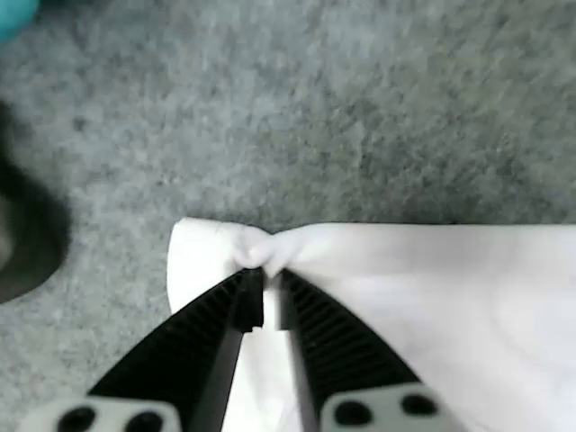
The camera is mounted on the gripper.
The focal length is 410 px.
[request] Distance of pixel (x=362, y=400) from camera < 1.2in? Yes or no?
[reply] No
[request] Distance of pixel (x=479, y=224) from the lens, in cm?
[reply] 12.3cm
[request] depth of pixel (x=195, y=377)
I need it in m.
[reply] 0.086m
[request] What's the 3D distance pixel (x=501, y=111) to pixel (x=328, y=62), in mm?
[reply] 49mm
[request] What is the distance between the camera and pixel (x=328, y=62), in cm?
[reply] 10.5cm
